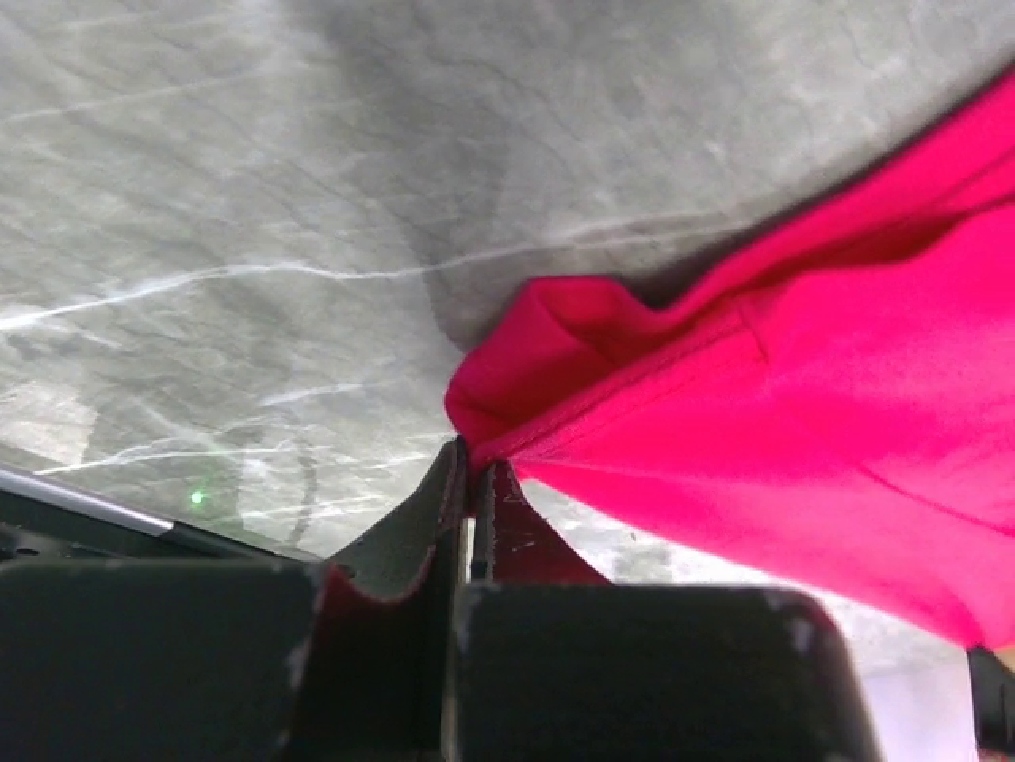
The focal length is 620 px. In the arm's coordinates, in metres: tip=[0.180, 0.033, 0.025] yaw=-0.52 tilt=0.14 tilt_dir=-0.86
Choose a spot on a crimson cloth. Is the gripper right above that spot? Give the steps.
Crimson cloth: at (804, 421)
Where the gripper would land: (477, 424)
Offset right in the image: about 0.093 m
Offset up in the image: about -0.018 m
Image right, in the arm's axes = (cos(yaw), sin(yaw)) = (cos(-0.52), sin(-0.52)) = (0.868, -0.497)
Image up, in the arm's axes = (-sin(yaw), cos(yaw)) = (0.497, 0.868)
Move = offset right * image right + offset up * image up = 0.093 * (0.868, -0.497) + (-0.018) * (0.497, 0.868) = (0.072, -0.062) m
New position = tip + move = (0.180, 0.033) + (0.072, -0.062) = (0.252, -0.029) m
Distance to move = sqrt(0.072^2 + (-0.062)^2) = 0.095 m
Lined up (within 0.02 m)? 0.095 >= 0.02, so no
